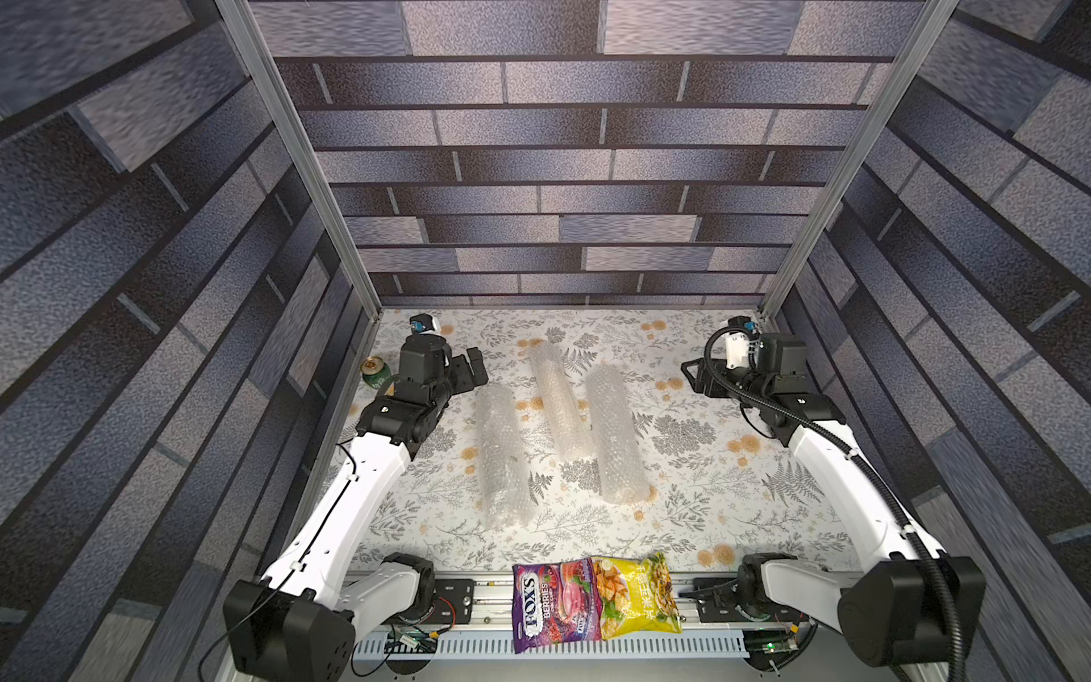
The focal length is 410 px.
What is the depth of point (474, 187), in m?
0.986
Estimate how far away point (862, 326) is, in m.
0.892
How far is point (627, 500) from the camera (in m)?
0.860
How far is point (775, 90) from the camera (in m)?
0.829
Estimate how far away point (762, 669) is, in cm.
69.9
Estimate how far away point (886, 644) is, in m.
0.400
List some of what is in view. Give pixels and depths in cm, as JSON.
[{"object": "yellow snack bag", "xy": [637, 597], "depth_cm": 72.4}, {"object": "purple Fox's candy bag", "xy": [554, 602], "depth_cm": 73.0}]
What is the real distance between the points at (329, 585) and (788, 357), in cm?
64.1
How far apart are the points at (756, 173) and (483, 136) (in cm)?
62.9
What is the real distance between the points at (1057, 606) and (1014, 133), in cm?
66.0
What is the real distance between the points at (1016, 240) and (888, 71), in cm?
42.2
